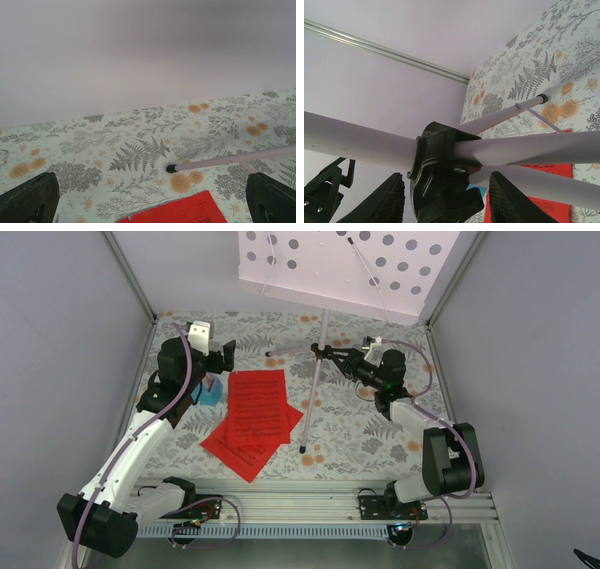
TCP correction for the black leg hub at pixel (443, 168)	left by 2 mm / up by 5 mm
forward gap from fingertips along the gripper's pointing direction to the black leg hub at pixel (443, 168)	6 mm
